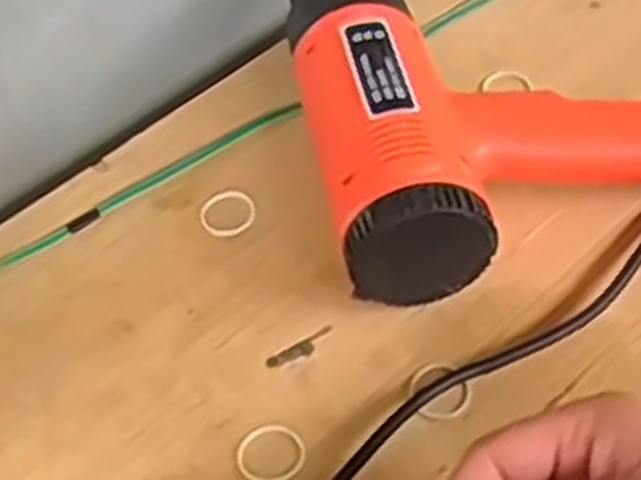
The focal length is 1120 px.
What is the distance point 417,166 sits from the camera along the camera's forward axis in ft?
1.62

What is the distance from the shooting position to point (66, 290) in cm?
57.3

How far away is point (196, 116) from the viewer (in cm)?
64.6

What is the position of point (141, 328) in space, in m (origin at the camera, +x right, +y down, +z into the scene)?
(-0.086, 0.043, 0.554)

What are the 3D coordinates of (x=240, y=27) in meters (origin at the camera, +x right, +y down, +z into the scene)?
(-0.052, -0.141, 0.747)

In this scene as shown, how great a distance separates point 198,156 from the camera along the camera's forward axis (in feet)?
2.04

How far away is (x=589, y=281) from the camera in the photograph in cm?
52.8

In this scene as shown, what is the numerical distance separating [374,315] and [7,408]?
174 mm

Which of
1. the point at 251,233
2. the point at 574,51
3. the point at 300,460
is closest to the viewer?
the point at 300,460

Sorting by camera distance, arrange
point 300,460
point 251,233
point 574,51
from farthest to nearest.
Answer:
point 574,51 > point 251,233 > point 300,460

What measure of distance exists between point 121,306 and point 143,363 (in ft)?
0.12

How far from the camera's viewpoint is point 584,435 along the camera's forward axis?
364mm

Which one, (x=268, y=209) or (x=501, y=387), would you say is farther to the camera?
(x=268, y=209)

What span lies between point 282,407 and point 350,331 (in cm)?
5.1

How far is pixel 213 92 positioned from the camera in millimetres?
658

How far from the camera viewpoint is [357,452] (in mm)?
495

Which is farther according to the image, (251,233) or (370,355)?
(251,233)

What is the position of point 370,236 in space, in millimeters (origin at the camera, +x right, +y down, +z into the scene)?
(23, -2, 499)

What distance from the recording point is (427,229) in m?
0.49

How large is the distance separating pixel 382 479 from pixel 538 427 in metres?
0.13

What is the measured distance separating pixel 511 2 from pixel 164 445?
1.121 ft

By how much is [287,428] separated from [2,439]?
0.426 feet
